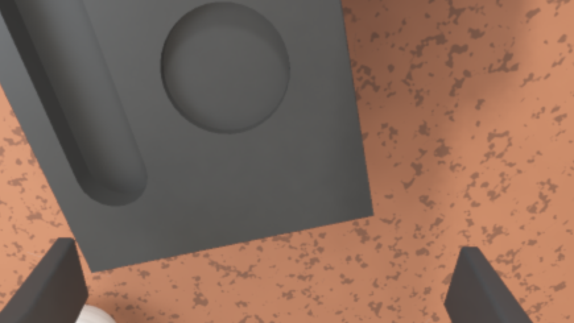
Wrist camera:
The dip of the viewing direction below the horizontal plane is 69 degrees.
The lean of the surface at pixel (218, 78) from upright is 90 degrees.
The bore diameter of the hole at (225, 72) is 35 millimeters.
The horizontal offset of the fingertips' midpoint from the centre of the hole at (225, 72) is 50 millimeters.
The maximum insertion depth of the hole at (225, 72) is 4 millimeters.
